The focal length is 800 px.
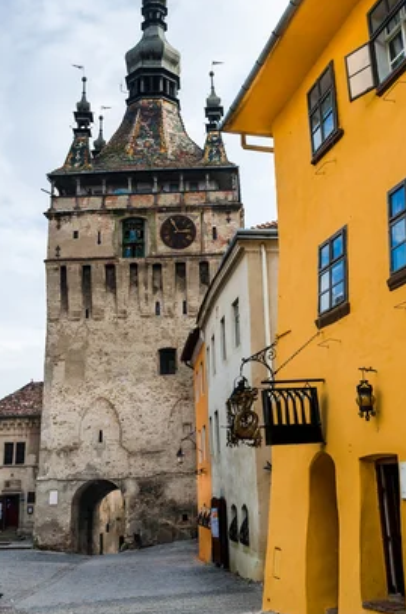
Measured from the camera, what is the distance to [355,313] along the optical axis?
29.1 ft

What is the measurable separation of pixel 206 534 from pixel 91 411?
1607cm

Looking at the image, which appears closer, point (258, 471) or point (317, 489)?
point (317, 489)

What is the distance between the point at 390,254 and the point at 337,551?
4025 millimetres

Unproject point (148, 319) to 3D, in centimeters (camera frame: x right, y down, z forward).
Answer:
(-292, 63, 4342)

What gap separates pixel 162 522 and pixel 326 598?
32.0 m

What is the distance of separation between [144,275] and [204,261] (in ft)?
11.1

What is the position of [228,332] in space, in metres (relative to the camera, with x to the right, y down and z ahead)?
(0.67, 0.66, 21.02)

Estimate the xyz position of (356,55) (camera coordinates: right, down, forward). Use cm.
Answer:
(170, -277, 870)

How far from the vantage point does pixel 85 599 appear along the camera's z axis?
57.5 feet

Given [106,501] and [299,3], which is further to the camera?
[106,501]

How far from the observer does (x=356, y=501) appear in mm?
8651

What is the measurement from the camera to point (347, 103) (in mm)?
9341

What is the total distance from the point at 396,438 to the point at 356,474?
1028 mm

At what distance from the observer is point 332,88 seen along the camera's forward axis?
9789mm

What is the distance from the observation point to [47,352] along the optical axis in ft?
142

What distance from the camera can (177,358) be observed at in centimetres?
4291

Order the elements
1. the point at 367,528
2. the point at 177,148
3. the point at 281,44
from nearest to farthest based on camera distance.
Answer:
the point at 367,528 → the point at 281,44 → the point at 177,148

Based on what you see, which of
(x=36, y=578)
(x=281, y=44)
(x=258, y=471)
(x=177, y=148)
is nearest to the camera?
(x=281, y=44)

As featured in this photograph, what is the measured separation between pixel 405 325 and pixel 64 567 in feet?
80.3

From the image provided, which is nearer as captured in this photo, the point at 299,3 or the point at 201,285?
the point at 299,3

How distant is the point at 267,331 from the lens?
17.9 metres

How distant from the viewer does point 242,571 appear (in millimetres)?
20068
